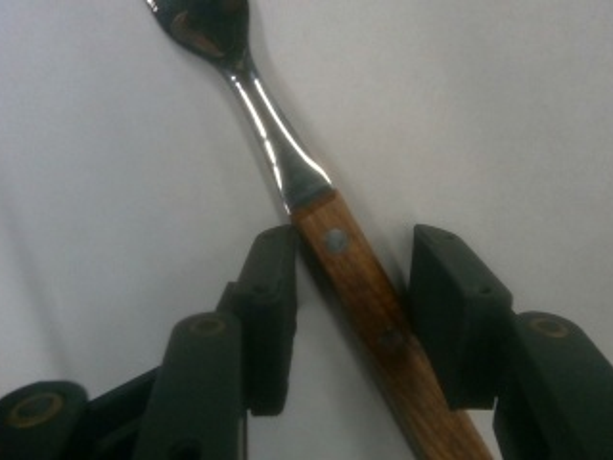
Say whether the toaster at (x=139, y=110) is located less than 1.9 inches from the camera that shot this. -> can't see any toaster
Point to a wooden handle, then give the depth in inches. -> (x=359, y=282), 3.9 inches
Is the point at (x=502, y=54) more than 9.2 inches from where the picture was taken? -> no
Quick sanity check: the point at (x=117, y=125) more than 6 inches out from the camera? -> no
